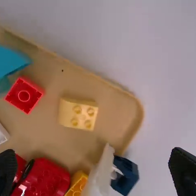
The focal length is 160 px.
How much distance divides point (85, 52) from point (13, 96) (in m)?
0.10

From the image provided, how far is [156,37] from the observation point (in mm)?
203

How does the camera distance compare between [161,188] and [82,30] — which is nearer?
[82,30]

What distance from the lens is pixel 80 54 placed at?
197 mm

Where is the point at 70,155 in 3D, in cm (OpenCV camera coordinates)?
(-4.0, 8.4, 23.0)

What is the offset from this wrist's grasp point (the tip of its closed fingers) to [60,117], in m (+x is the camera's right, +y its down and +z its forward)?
(-0.043, -0.011, 0.102)

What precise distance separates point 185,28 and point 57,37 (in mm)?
161

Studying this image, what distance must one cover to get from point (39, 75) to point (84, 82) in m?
0.06

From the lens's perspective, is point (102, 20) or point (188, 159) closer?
point (188, 159)

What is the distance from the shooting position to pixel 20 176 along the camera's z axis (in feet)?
0.66

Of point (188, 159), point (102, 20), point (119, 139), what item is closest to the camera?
point (188, 159)

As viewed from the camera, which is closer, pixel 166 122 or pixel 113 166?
pixel 113 166

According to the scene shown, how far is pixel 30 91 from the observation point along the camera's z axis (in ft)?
0.59

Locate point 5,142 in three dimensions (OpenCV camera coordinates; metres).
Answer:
(-0.128, 0.062, 0.215)

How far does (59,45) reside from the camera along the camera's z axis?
19.2cm

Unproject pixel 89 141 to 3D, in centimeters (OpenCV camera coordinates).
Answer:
(-1.3, 6.3, 22.8)

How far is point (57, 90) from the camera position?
0.672 ft

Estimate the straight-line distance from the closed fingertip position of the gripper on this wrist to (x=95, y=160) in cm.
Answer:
15.4

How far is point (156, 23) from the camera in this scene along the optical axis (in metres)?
0.20

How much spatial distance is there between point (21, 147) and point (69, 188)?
8.8cm

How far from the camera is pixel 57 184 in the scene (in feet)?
0.69

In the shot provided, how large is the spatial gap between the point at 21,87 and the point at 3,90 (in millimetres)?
25

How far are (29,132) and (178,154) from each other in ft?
0.62

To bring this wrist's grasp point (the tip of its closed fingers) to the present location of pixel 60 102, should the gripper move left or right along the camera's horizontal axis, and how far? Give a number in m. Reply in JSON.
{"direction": "left", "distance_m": 0.045}

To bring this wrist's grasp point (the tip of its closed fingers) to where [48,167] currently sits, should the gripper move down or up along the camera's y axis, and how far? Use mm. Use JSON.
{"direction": "down", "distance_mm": 59}

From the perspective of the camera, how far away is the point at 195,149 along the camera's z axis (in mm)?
254

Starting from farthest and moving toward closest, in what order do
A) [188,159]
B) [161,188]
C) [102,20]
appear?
[161,188], [102,20], [188,159]
